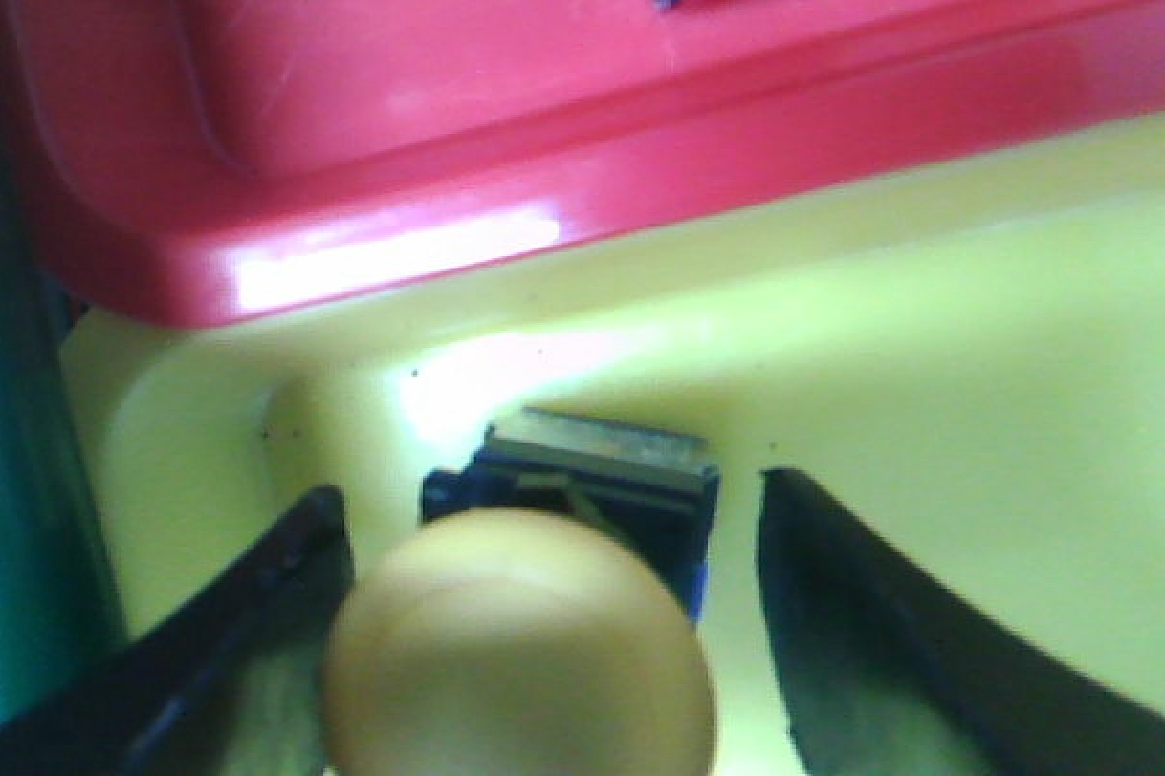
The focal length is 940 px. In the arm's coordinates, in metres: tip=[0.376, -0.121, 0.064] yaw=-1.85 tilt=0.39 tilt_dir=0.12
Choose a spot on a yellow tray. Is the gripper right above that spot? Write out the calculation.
Yellow tray: at (932, 337)
Going straight down, the gripper lands at: (571, 553)
Error right in the image ≈ 0.053 m
Error up in the image ≈ 0.023 m
Image right, in the arm's axes = (cos(yaw), sin(yaw)) = (cos(-1.85), sin(-1.85)) = (-0.276, -0.961)
Image up, in the arm's axes = (-sin(yaw), cos(yaw)) = (0.961, -0.276)
Move = error right × image right + error up × image up = 0.053 × (-0.276, -0.961) + 0.023 × (0.961, -0.276) = (0.007, -0.057) m
Goal = tip + move = (0.376, -0.121) + (0.007, -0.057) = (0.383, -0.178) m
Distance to move = √(0.007² + (-0.057)²) = 0.057 m
Lined up (within 0.02 m)? 0.057 ≥ 0.02, so no
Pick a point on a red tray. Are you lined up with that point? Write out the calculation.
Red tray: at (316, 79)
Going straight down, the gripper lands at: (571, 553)
Error right in the image ≈ -0.050 m
Error up in the image ≈ 0.071 m
Image right, in the arm's axes = (cos(yaw), sin(yaw)) = (cos(-1.85), sin(-1.85)) = (-0.276, -0.961)
Image up, in the arm's axes = (-sin(yaw), cos(yaw)) = (0.961, -0.276)
Move = error right × image right + error up × image up = -0.050 × (-0.276, -0.961) + 0.071 × (0.961, -0.276) = (0.082, 0.028) m
Goal = tip + move = (0.376, -0.121) + (0.082, 0.028) = (0.458, -0.093) m
Distance to move = √(0.082² + 0.028²) = 0.087 m
Lined up (within 0.02 m)? 0.087 ≥ 0.02, so no
